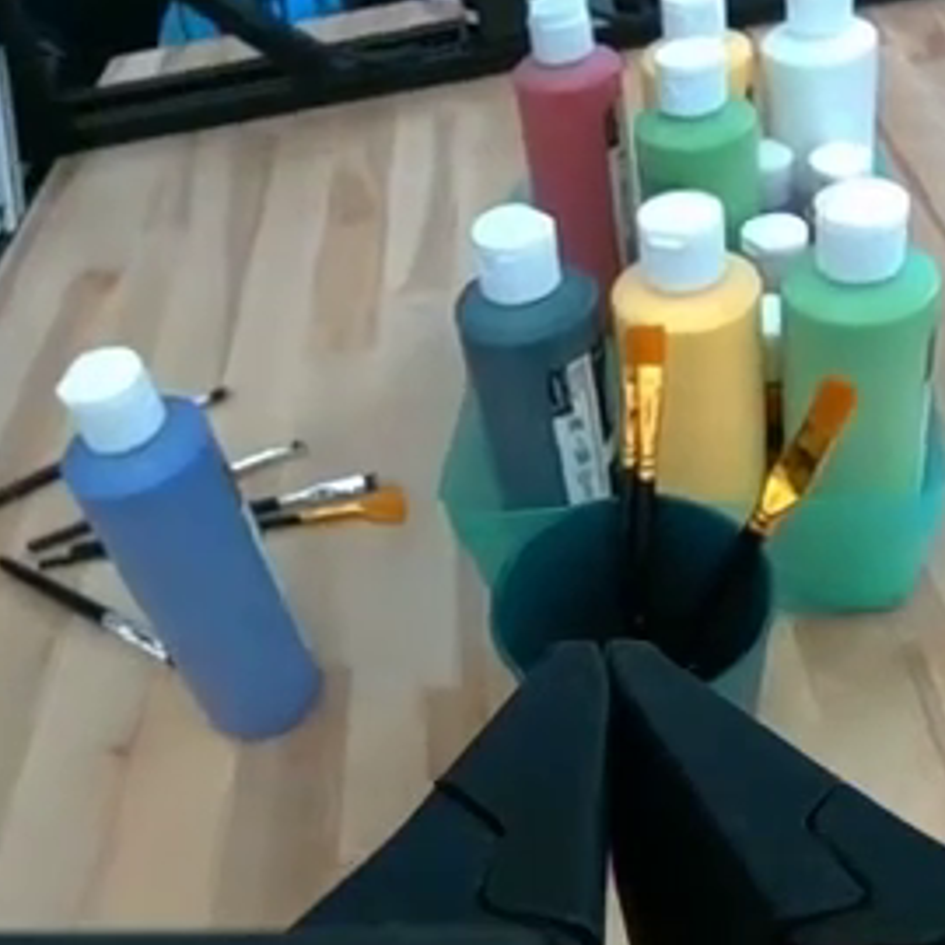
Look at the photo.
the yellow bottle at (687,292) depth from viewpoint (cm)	36
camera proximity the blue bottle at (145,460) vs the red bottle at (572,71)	blue bottle
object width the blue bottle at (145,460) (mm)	45
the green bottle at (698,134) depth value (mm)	455
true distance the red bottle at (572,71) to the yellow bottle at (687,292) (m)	0.19
